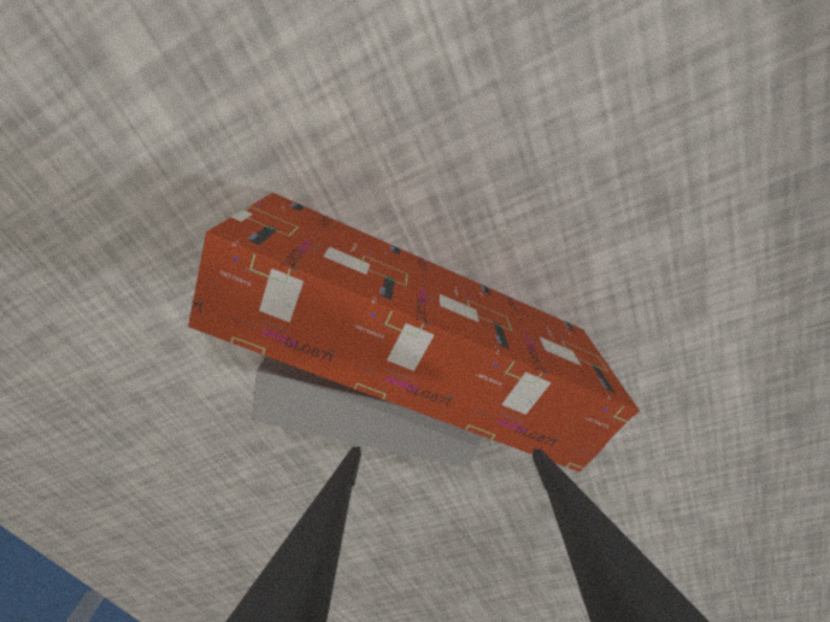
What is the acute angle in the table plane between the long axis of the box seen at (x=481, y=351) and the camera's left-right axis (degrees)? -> 24°.
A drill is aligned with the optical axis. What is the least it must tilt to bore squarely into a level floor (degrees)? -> 27°.
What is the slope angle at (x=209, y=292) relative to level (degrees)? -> 0°.
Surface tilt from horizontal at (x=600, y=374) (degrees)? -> 90°.
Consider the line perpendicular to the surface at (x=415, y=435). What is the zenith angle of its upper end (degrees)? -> 0°.
